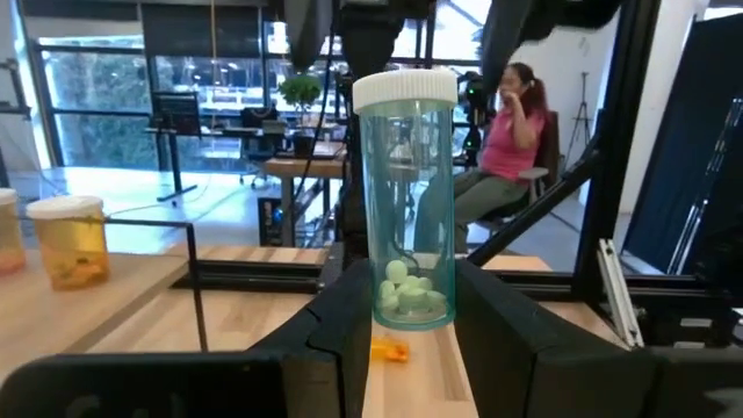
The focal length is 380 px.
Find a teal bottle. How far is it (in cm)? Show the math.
Position in the image: (404, 203)
Edge pixels: (405, 70), (405, 330)
Apparent span = 330 - 70 = 260 px
True span ~ 6.7 cm
Depth = focal length * true span / apparent span = 380 * 6.7 / 260 = 9.8 cm
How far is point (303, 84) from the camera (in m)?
2.07
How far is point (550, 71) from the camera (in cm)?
438.4
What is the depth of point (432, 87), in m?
0.09
